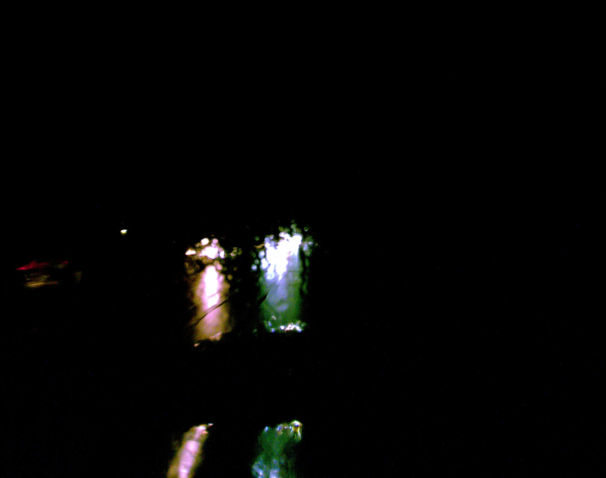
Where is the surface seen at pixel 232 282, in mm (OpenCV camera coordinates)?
(-2794, 1635, 8429)

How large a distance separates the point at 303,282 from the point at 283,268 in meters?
4.60

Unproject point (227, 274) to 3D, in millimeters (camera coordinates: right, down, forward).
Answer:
(-3578, 1643, 10222)

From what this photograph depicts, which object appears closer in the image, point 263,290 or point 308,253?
point 263,290

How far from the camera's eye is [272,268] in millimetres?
13100

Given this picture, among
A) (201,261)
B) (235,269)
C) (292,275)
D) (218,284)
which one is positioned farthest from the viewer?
(201,261)

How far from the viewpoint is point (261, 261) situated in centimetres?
1721

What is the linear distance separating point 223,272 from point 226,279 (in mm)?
1874

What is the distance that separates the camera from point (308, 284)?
7.97 metres

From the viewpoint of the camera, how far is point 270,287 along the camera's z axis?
7424 mm

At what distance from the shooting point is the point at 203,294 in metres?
6.63

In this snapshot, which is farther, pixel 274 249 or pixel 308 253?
pixel 274 249

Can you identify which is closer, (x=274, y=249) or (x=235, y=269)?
(x=235, y=269)

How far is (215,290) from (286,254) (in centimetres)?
1807

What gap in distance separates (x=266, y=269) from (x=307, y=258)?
7.96 metres

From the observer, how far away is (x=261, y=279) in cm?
910

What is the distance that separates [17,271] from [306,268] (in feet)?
32.2

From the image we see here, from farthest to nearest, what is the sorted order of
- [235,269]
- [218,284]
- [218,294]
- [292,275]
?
[235,269] → [292,275] → [218,284] → [218,294]

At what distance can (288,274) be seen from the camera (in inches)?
408

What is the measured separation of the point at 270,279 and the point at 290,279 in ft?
2.66

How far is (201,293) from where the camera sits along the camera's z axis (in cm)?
677

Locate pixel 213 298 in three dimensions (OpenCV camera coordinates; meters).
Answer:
(-2.61, 1.67, 6.33)

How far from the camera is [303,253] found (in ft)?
91.9
